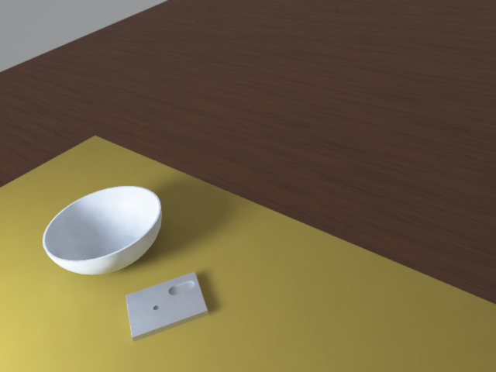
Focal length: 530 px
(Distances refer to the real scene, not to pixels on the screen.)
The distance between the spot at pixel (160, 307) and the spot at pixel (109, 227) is 0.227 metres.
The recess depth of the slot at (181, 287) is 0.004 metres.
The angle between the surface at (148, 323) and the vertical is 90 degrees.
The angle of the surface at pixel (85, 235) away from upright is 50 degrees.
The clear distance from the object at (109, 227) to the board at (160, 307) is 0.044 metres.
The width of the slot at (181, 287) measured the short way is 0.019 metres.
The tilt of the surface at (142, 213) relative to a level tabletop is 49 degrees.
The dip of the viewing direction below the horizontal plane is 33 degrees.
